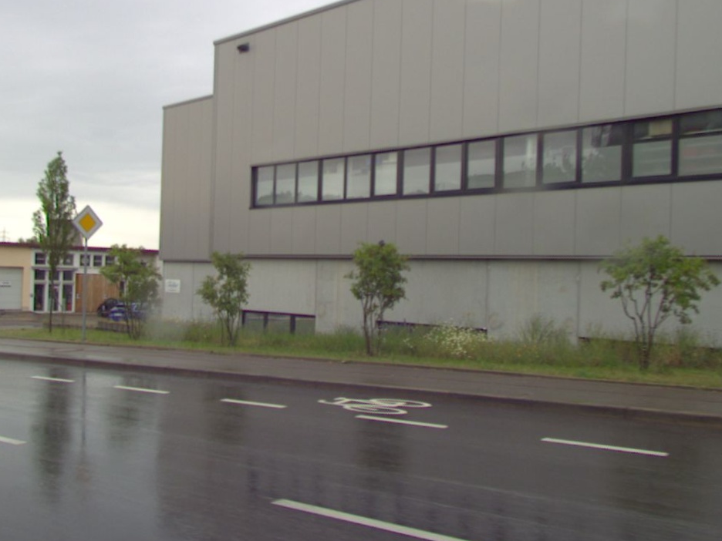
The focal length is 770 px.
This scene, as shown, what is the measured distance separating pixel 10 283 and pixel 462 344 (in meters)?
44.8

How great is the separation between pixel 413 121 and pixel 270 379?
11749mm

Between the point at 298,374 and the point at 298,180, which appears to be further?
the point at 298,180

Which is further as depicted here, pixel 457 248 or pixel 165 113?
pixel 165 113

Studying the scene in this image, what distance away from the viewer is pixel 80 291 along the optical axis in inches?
2159

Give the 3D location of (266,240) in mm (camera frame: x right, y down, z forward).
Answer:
(-3054, -960, 24613)

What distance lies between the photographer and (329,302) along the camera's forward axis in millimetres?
23159

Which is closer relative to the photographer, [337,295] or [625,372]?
[625,372]

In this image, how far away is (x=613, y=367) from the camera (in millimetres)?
12979

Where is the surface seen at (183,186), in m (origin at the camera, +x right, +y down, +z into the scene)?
(-8.43, -3.87, 35.66)

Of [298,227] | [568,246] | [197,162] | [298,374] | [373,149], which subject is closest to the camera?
[298,374]

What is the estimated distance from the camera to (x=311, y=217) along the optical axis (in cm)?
2344

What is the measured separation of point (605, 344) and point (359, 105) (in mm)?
9885

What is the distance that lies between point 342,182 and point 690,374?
13.0m

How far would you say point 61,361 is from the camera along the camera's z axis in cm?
1380

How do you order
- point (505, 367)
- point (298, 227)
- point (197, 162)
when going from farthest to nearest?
point (197, 162) > point (298, 227) > point (505, 367)

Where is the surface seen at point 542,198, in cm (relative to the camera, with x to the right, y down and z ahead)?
(415, -165, 1886)

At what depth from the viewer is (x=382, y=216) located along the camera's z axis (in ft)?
71.4

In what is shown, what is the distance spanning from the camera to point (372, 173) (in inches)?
1038

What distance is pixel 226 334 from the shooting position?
2020cm

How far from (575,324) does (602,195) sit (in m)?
2.86

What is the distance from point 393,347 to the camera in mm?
16393

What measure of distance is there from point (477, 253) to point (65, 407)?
1662 cm
